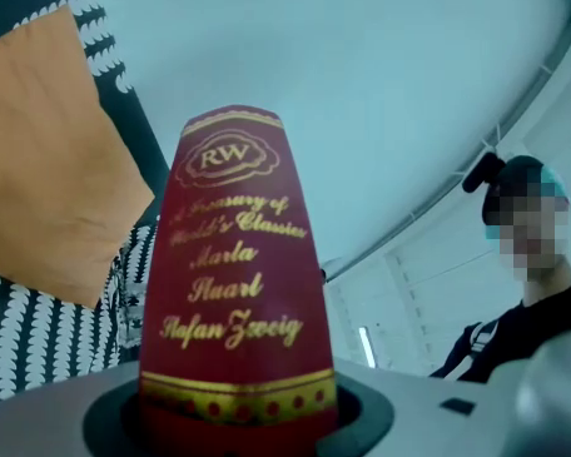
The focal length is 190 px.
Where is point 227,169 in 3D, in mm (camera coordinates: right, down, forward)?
(-25, -27, 83)

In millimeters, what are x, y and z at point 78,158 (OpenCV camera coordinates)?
(-313, -131, 187)

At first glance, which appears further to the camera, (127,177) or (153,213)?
(153,213)

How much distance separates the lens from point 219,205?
7.3cm

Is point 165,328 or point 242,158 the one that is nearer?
point 165,328

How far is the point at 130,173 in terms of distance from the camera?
0.320 m

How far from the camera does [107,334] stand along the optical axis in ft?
0.947

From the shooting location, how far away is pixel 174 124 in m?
0.431

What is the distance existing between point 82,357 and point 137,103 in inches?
23.14

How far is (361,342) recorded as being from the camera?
9.321 feet

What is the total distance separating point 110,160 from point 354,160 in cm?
91.0

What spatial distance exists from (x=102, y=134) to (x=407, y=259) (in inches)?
101.72

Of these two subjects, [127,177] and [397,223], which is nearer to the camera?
[127,177]

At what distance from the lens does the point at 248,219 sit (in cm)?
7.2

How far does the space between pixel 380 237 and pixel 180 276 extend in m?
2.393

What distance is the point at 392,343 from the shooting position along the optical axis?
7.433ft

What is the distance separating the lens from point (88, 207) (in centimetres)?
22.5
